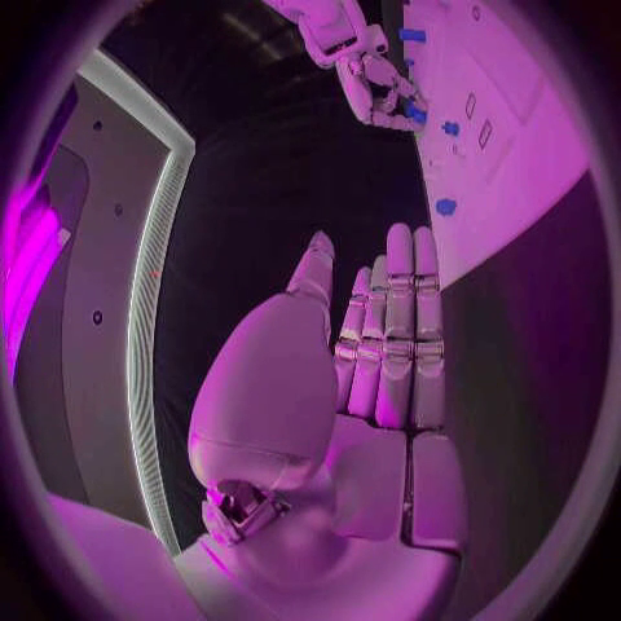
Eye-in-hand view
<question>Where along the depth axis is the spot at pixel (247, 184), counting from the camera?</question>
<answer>38.0 inches.</answer>
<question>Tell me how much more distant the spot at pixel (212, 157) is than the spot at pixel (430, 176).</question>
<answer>39.5 inches.</answer>
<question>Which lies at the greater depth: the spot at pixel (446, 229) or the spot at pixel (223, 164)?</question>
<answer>The spot at pixel (223, 164).</answer>
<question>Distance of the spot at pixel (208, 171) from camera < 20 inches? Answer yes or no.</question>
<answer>No.</answer>
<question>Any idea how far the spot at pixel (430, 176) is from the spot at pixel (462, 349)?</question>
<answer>9.2 inches.</answer>
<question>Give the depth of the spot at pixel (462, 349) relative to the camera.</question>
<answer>6.9 inches.</answer>
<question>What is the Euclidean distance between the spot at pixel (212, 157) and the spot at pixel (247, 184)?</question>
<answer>30.1 inches.</answer>
